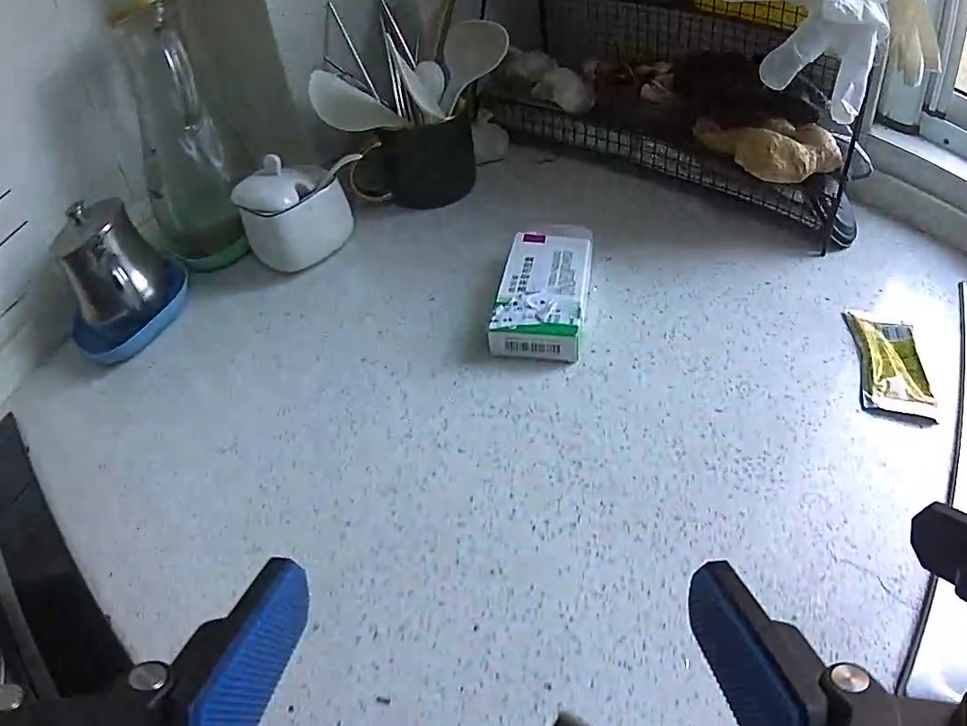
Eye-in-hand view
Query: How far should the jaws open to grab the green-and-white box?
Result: I'd estimate 5.9 centimeters.
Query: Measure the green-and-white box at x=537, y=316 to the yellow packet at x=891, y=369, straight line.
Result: Approximately 25.5 centimeters.
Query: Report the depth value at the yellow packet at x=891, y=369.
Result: I'd estimate 31.1 centimeters.
